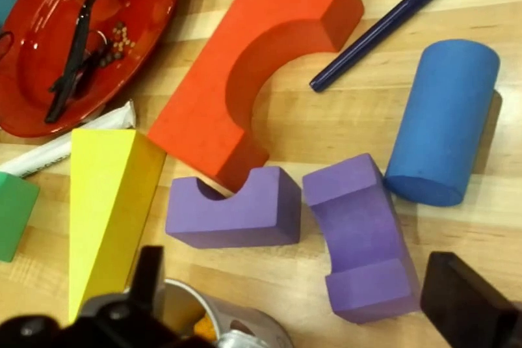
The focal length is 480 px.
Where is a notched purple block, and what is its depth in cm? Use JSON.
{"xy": [373, 287], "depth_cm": 21.9}
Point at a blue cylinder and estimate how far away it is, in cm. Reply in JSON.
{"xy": [448, 105], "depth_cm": 23.0}
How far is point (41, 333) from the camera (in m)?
0.10
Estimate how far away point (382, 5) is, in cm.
31.3
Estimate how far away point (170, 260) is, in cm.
34.0
